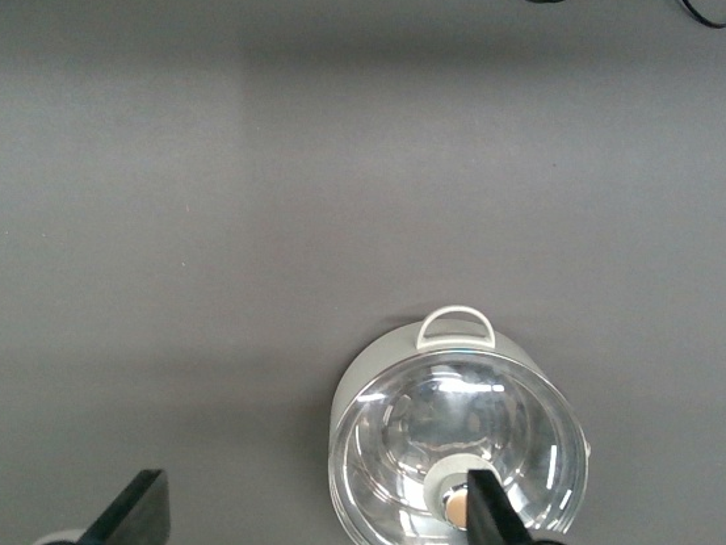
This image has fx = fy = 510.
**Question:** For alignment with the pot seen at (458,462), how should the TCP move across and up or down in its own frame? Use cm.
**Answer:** To center the pot seen at (458,462) on the tool axis, the gripper moves 11.4 centimetres to the right and 10.4 centimetres down.

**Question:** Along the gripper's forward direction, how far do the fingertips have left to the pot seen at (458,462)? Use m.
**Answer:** 0.259 metres from the fingertips.

